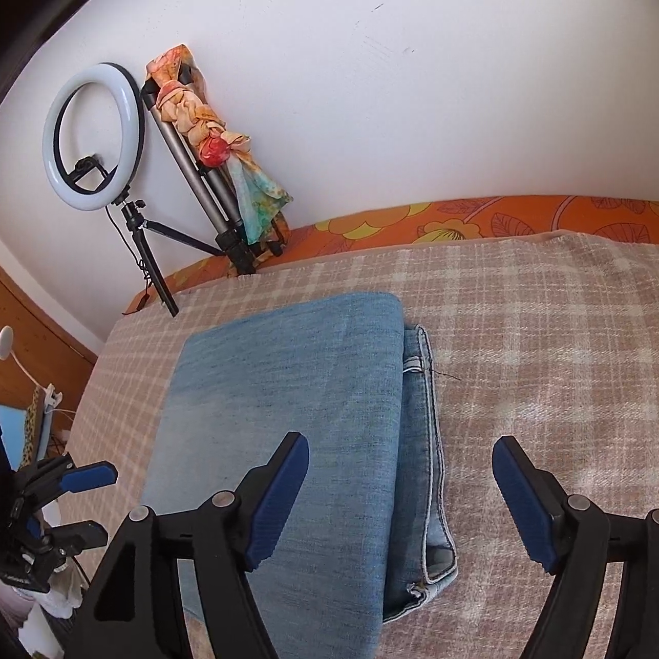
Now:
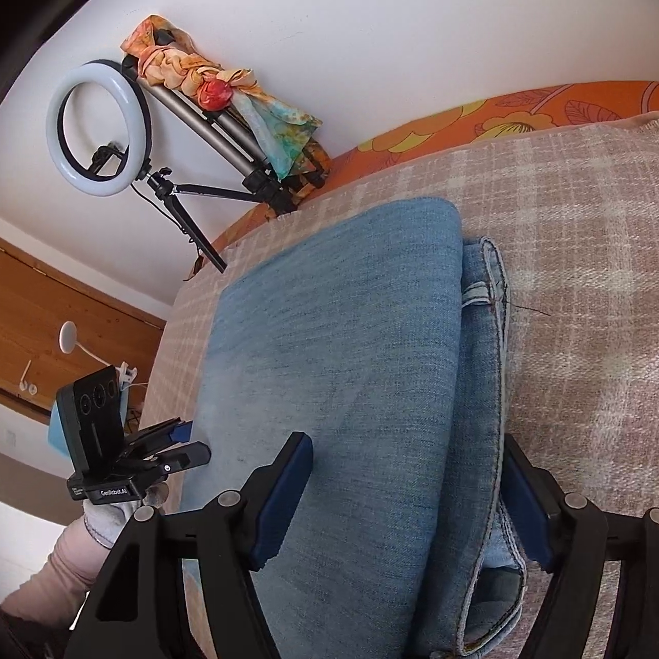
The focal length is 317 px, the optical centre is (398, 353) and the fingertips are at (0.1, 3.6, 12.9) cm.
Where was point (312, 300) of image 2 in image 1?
[293, 358]
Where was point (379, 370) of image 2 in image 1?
[350, 409]
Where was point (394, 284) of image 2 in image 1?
[359, 353]
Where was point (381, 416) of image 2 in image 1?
[352, 438]
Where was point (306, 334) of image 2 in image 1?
[288, 382]
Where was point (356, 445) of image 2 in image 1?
[333, 457]
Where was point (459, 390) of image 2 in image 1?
[401, 424]
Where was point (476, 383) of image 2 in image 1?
[412, 421]
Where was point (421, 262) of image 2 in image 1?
[378, 340]
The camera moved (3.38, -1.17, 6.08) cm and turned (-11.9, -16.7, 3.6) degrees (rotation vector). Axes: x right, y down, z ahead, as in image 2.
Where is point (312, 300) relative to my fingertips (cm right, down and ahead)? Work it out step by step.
Match in image 1: (293, 358)
Lens distortion: small
Without the rotation = (293, 358) rotated by (11.9, 16.7, -3.6) degrees = (387, 296)
Shift in x = 387 - 312 = 75 px
Pixels from centre = 387 - 398 = -11 px
Depth = (focal length * move right - pixels from centre * move ahead) / shift = (317 * 3.38 - (-11) * 6.08) / 75 = (1071.46 - (-66.88)) / 75 = 1138.34 / 75 = 15.2 cm
Right of the camera ≈ -4.3 cm
Down from the camera ≈ -2.6 cm
Offset = (right, down, depth) - fingertips = (-4.3, -2.6, 15.2) - (0.1, 3.6, 12.9) = (-4.4, -6.2, 2.3) cm
Between the fingers? no
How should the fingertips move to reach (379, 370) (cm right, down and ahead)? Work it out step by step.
Match in image 1: (350, 409)
Lens distortion: small
Without the rotation = (350, 409) rotated by (11.9, 16.7, -3.6) degrees = (445, 342)
Shift in x = 445 - 379 = 66 px
Pixels from centre = 445 - 398 = 47 px
Depth = (focal length * move right - pixels from centre * move ahead) / shift = (317 * 3.38 - 47 * 6.08) / 66 = (1071.46 - 285.76) / 66 = 785.7 / 66 = 11.9 cm
Right of the camera = (x - centre x) * depth / focal length = (379 - 398) * 11.9 / 317 = -0.7 cm
Down from the camera = (y - centre y) * depth / focal length = (370 - 353) * 11.9 / 317 = 0.6 cm
Offset = (right, down, depth) - fingertips = (-0.7, 0.6, 11.9) - (0.1, 3.6, 12.9) = (-0.8, -3.0, -1.0) cm
Between the fingers? no
